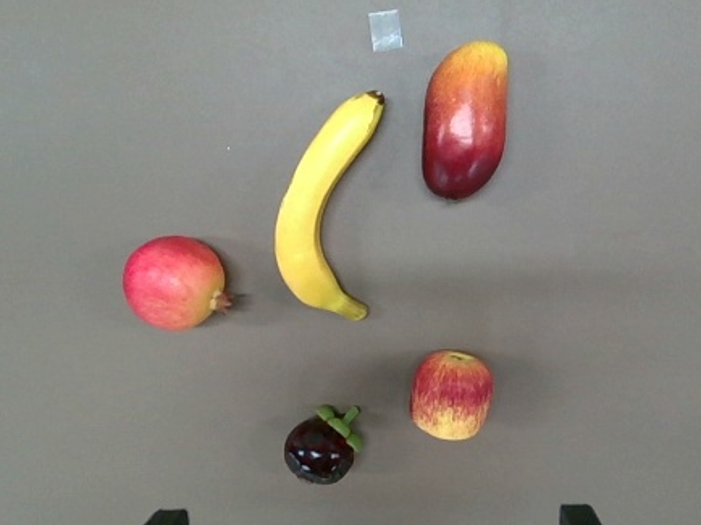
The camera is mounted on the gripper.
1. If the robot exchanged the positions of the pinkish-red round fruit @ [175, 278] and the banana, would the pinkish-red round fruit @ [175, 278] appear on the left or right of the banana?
right
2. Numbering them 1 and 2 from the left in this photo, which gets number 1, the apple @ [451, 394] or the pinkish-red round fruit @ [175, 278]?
the pinkish-red round fruit
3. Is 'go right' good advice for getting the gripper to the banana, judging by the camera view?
no
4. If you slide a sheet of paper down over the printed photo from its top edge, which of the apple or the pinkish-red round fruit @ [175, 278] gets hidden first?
the pinkish-red round fruit
